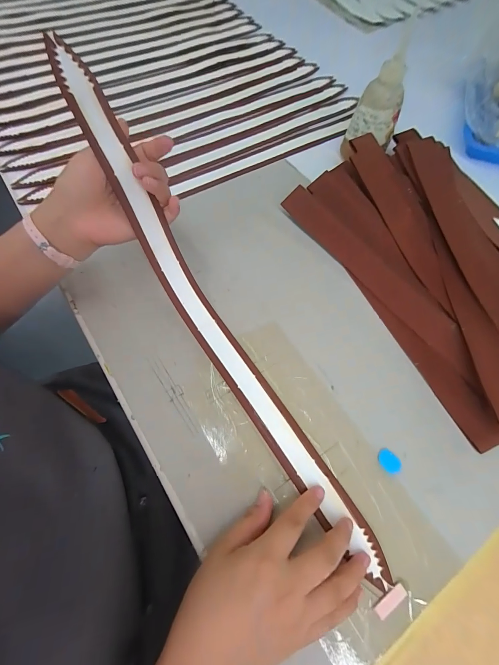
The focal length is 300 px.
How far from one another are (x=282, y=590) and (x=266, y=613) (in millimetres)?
16

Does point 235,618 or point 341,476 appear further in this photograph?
point 341,476

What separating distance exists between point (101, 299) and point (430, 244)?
402 mm

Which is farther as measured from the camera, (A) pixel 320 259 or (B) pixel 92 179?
(A) pixel 320 259

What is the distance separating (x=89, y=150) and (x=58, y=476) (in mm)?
281

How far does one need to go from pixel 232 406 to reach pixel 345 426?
11.5cm

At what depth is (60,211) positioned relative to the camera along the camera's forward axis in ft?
0.91

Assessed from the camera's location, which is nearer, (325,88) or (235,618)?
(235,618)

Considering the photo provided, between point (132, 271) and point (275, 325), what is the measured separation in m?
0.18

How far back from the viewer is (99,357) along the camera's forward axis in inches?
12.95

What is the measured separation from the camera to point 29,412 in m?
0.24

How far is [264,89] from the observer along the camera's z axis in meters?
0.55

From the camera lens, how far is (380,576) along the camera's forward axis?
0.26m

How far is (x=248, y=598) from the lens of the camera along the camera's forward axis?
0.21m

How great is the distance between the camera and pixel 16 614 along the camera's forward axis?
0.526 feet

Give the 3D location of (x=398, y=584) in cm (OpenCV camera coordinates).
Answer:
(12.5, 21.1, 25.5)

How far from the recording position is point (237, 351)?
339 mm

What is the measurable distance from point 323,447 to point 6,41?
2.880 feet

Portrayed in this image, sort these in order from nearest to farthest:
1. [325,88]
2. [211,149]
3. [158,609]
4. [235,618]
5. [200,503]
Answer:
[235,618] → [200,503] → [158,609] → [211,149] → [325,88]

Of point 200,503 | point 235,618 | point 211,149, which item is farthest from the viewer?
point 211,149

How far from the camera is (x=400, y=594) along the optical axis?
25.1cm

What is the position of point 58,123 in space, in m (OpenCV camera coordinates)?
(-0.294, -0.321, 0.467)

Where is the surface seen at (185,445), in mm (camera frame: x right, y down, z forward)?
(-62, 110, 297)
